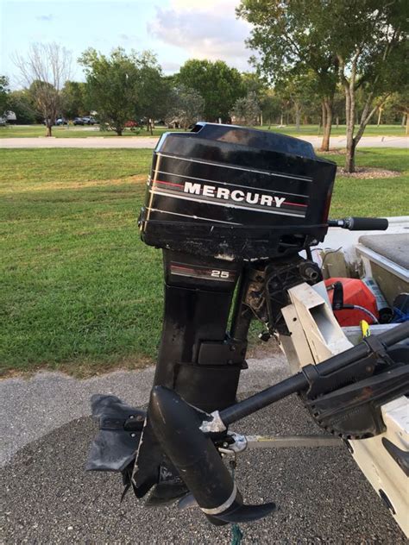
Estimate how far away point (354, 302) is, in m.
2.271
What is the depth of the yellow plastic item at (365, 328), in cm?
178.0
